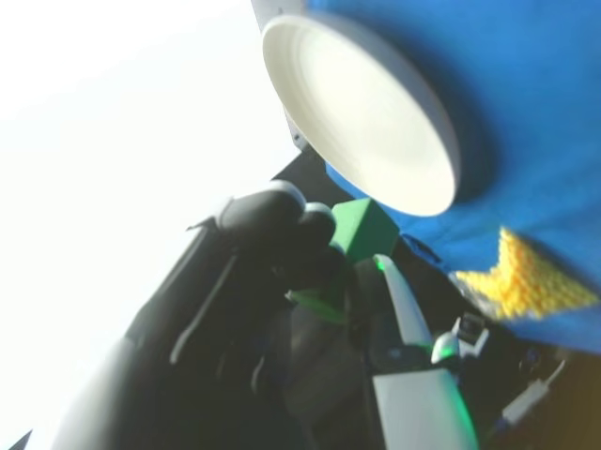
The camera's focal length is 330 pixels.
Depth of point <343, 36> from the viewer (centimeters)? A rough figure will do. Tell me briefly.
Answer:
The range from the camera to point <343, 36> is 15 cm.
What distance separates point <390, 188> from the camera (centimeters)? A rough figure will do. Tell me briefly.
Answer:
Relative to the camera, point <390, 188> sits at a depth of 29 cm.
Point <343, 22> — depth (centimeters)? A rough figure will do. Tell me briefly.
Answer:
From the lens, point <343, 22> is about 16 cm away.
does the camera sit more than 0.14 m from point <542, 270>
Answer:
Yes.
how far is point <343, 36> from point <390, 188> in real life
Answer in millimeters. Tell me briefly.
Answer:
The direct distance between point <390, 188> and point <343, 36> works out to 154 mm.
